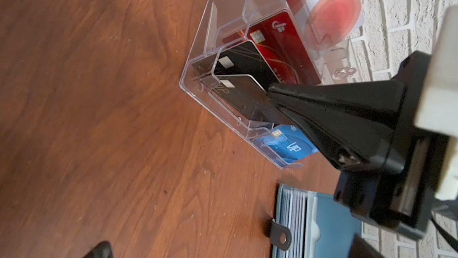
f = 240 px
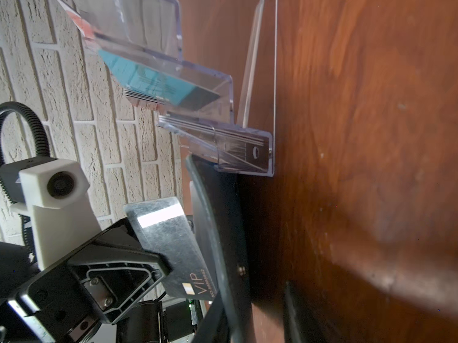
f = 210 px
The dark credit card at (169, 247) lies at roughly 16 cm from the camera.
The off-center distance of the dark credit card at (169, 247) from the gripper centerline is 6 cm to the left.
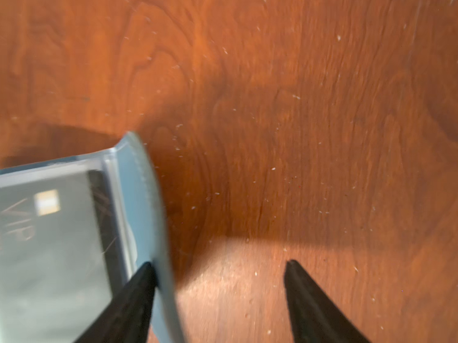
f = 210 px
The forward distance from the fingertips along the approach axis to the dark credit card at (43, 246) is 2 cm.
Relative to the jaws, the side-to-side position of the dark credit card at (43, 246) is 10 cm to the left.
